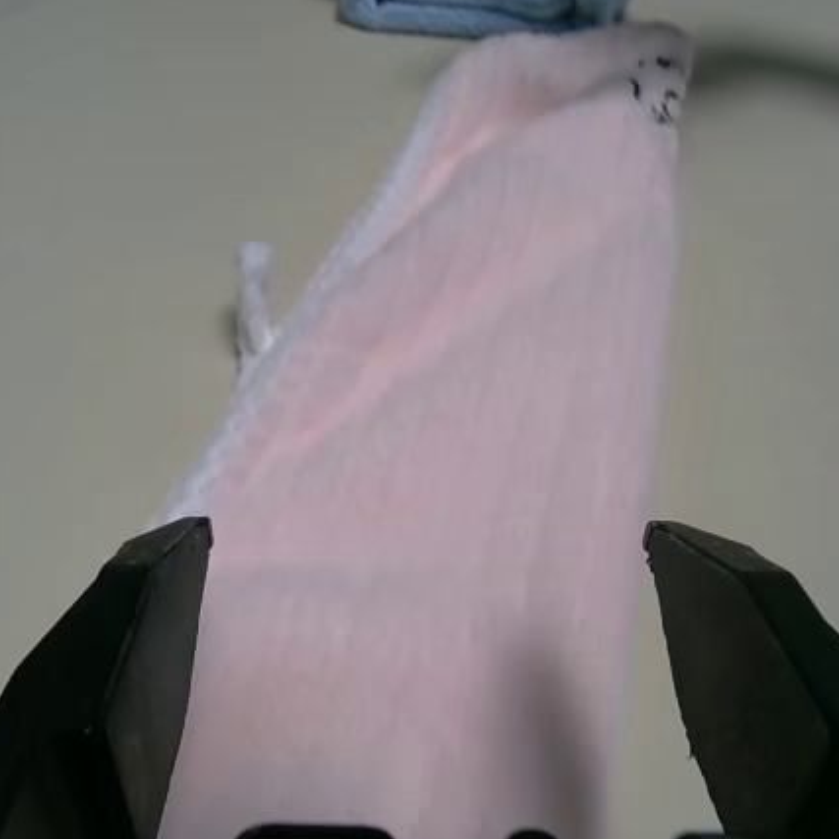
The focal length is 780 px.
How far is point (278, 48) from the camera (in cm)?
39.5
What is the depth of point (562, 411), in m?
0.216
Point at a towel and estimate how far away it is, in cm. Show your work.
Pixel: (419, 480)
Endpoints: (206, 453), (645, 517)
Apparent span = √((645 - 206)² + (517 - 453)²) = 444 px
True span ≈ 11.6 cm
Distance from the camera = focal length · true span / apparent span = 780 · 11.6 / 444 = 20.4 cm
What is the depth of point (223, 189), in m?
0.302
